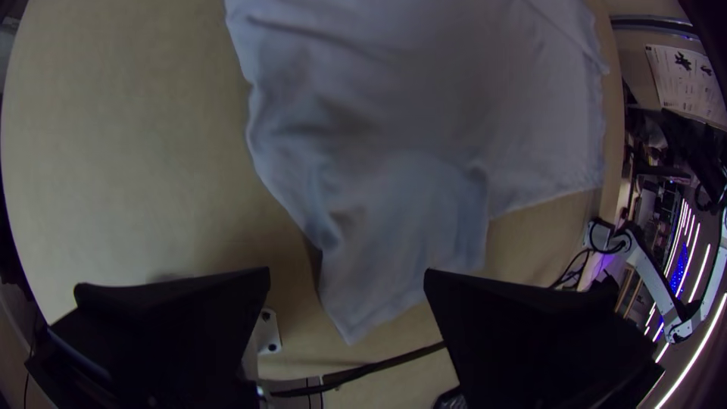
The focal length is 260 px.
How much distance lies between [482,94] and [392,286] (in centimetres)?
19.5

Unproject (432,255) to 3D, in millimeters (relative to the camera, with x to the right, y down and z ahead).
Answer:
(78, 44, 228)

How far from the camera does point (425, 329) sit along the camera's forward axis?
0.260m

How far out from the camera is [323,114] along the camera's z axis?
16.7 centimetres

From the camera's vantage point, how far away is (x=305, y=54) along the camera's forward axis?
0.150m

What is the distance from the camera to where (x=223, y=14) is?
0.126m

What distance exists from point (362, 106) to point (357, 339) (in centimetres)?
20.3

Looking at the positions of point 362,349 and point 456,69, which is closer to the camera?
point 456,69

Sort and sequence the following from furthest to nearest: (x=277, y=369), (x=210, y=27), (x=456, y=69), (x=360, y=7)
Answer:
1. (x=277, y=369)
2. (x=456, y=69)
3. (x=360, y=7)
4. (x=210, y=27)

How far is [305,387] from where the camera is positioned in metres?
0.227

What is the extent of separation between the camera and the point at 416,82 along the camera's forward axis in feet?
0.593

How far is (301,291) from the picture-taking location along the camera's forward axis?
20.1 centimetres

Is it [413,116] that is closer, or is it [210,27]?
[210,27]

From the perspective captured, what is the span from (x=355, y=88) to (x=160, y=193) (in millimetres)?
155

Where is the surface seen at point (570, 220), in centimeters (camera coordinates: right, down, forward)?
(37.6, 2.2, 32.0)

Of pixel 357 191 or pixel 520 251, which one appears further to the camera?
pixel 520 251

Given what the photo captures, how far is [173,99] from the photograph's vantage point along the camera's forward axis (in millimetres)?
134

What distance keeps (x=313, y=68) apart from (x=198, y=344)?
16.4 centimetres

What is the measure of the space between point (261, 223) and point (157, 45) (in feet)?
0.502

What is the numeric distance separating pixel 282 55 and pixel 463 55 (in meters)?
0.155

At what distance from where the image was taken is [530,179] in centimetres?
25.1

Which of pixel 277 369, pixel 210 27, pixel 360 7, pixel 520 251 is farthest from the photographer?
pixel 520 251

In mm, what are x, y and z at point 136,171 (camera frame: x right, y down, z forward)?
(-147, -25, 138)
